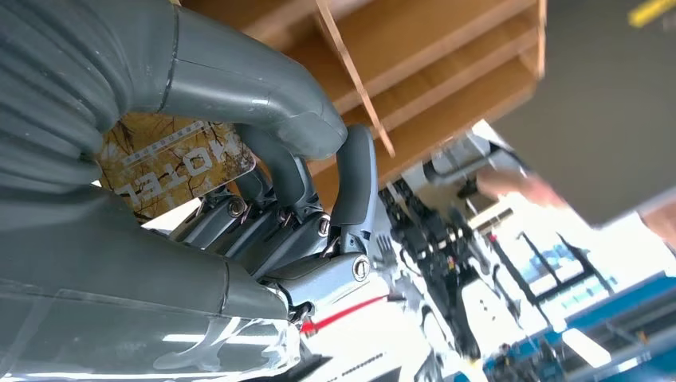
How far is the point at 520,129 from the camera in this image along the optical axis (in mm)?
315

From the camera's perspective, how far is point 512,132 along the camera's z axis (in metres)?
0.317

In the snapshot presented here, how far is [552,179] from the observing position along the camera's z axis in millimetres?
279

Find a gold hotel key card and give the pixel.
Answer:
[170, 164]
